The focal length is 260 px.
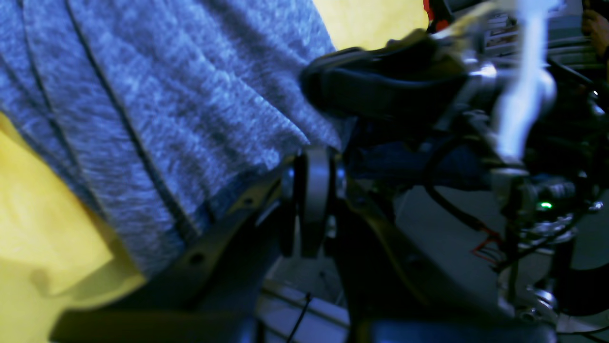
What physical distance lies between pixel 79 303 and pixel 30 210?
4.7cm

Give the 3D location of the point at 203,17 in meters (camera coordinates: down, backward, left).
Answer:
(-0.087, -0.143, 0.059)

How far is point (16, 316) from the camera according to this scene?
0.331 feet

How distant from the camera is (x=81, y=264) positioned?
11.7 cm

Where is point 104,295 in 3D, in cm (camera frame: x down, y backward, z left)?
(5.8, -12.2, 9.8)

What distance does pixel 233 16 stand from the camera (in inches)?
5.95

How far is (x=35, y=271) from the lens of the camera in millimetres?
105

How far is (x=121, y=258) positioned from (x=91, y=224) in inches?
0.87

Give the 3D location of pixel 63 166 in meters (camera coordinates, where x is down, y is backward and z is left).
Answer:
(-0.004, -0.111, 0.107)

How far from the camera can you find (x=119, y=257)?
0.128 metres

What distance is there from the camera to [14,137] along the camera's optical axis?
0.331 feet

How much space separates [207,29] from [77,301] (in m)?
0.150

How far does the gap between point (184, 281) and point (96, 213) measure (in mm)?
98

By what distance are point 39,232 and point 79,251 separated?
1.7 centimetres

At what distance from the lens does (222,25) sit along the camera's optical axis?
0.498ft

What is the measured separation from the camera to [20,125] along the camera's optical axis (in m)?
0.101

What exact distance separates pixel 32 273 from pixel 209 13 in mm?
151

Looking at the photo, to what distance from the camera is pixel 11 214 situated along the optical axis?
0.100 m
